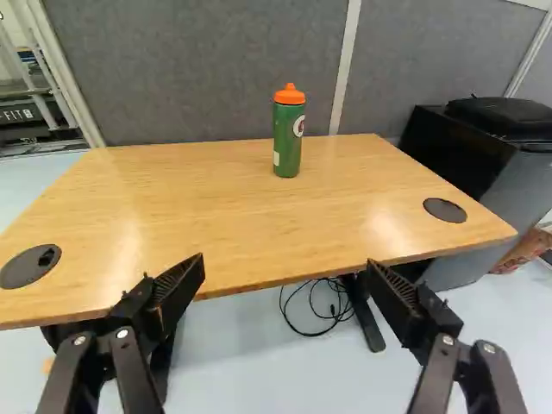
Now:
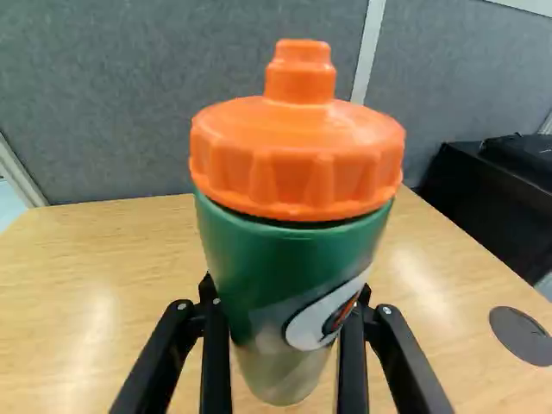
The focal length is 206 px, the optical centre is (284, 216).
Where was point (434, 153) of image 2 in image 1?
[409, 114]
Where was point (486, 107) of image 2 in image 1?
[450, 75]
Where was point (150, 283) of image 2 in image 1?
[197, 183]
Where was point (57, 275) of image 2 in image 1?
[131, 179]
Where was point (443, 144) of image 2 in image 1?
[415, 106]
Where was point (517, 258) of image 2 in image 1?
[464, 188]
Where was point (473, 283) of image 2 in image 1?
[418, 188]
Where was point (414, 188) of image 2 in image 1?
[394, 143]
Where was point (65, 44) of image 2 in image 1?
[132, 18]
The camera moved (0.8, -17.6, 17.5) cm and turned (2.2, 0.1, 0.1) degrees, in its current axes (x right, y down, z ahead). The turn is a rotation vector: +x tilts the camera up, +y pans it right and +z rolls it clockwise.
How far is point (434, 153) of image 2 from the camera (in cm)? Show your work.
Match in image 1: (409, 114)
Lens distortion: small
With the camera's turn undone = (409, 114) rotated by (-2.2, -0.1, -0.1) degrees = (406, 124)
Parallax in y = 124 − 153 = -29 px
Pixels from centre = 124 − 216 = -92 px
Depth = (focal length × move down − pixels from centre × move ahead) / parallax = (206 × (-17.6) − (-92) × 17.5) / (-29) = (-3625.6 − (-1610)) / (-29) = -2015.6 / (-29) = 69.5 cm
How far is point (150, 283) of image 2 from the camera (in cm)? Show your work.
Match in image 1: (197, 183)
Lens distortion: small
With the camera's turn undone = (197, 183) rotated by (-2.2, -0.1, -0.1) degrees = (197, 191)
Parallax in y = 191 − 283 = -92 px
Pixels from centre = 191 − 216 = -25 px
Depth = (focal length × move down − pixels from centre × move ahead) / parallax = (206 × (-17.6) − (-25) × 17.5) / (-92) = (-3625.6 − (-437.5)) / (-92) = -3188.1 / (-92) = 34.7 cm
